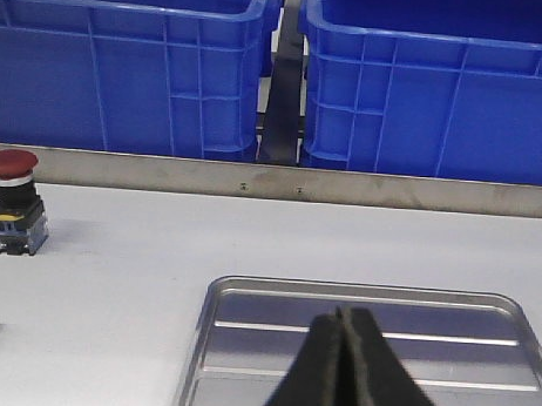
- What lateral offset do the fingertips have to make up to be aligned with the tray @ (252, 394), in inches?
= 2.0 to the left
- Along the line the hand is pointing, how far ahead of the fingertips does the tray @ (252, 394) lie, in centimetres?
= 18.6
